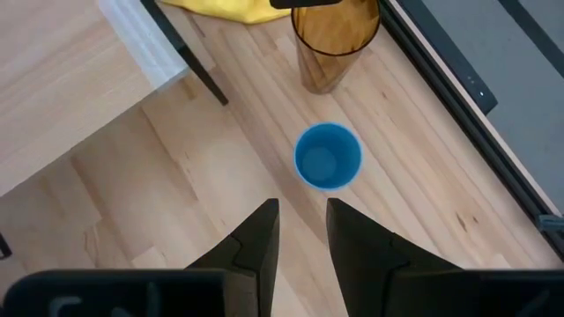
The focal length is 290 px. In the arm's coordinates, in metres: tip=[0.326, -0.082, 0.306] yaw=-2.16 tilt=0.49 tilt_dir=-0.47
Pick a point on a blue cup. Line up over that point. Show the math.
Blue cup: pixel (328, 157)
Going straight down, the gripper lands at: (299, 199)
Gap right in the picture ≈ 0.042 m
Gap up in the picture ≈ 0.063 m
Picture right, in the arm's axes = (cos(yaw), sin(yaw)) = (cos(-2.16), sin(-2.16)) = (-0.556, -0.831)
Picture up, in the arm's axes = (-sin(yaw), cos(yaw)) = (0.831, -0.556)
Move = gap right · picture right + gap up · picture up = 0.042 · (-0.556, -0.831) + 0.063 · (0.831, -0.556) = (0.029, -0.070) m
New position = tip + move = (0.326, -0.082) + (0.029, -0.070) = (0.355, -0.152) m
Length of the move = √(0.029² + (-0.070)²) = 0.076 m
Lined up already (within 0.02 m)? 0.076 ≥ 0.02, so no
